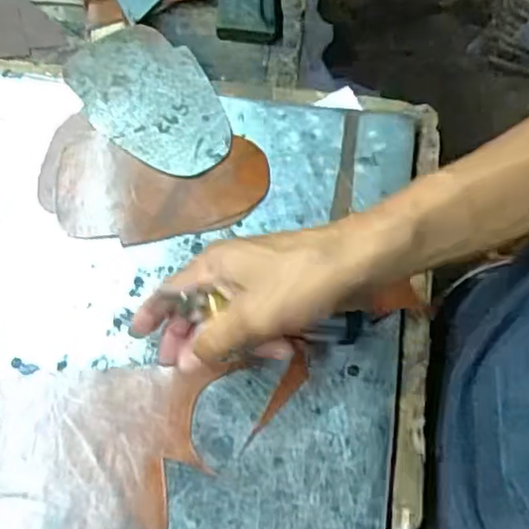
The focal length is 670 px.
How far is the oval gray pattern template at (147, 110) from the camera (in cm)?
54.3
